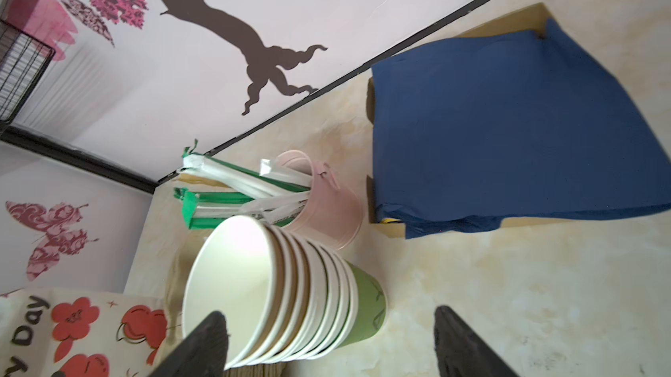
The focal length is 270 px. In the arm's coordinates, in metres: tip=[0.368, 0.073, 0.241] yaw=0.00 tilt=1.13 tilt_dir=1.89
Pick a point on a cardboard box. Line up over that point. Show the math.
Cardboard box: pixel (531, 16)
Where the gripper would land: (466, 346)
Offset right in the picture ~ 0.152 m
Offset up in the picture ~ 0.286 m
Picture right, in the arm's axes = (cos(yaw), sin(yaw)) = (cos(0.00), sin(0.00)) = (1.000, 0.000)
Picture up, in the arm's axes = (-sin(yaw), cos(yaw)) = (0.000, 1.000)
Move = offset right * picture right + offset up * picture up = 0.152 * (1.000, 0.000) + 0.286 * (0.000, 1.000) = (0.152, 0.286) m
Target = tip + move = (0.368, 0.073) + (0.152, 0.286) = (0.520, 0.359) m
Length of the move = sqrt(0.152**2 + 0.286**2) = 0.324 m
Lined up already (within 0.02 m)? 0.324 >= 0.02, so no
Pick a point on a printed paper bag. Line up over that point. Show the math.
Printed paper bag: pixel (75, 342)
Where the gripper would land: (466, 346)
Offset right in the picture ~ -0.360 m
Offset up in the picture ~ 0.000 m
Picture right, in the arm's axes = (cos(yaw), sin(yaw)) = (cos(0.00), sin(0.00)) = (1.000, 0.000)
Picture up, in the arm's axes = (-sin(yaw), cos(yaw)) = (0.000, 1.000)
Move = offset right * picture right + offset up * picture up = -0.360 * (1.000, 0.000) + 0.000 * (0.000, 1.000) = (-0.360, 0.000) m
Target = tip + move = (0.368, 0.073) + (-0.360, 0.000) = (0.008, 0.073) m
Length of the move = sqrt((-0.360)**2 + 0.000**2) = 0.360 m
Lined up already (within 0.02 m)? 0.360 >= 0.02, so no
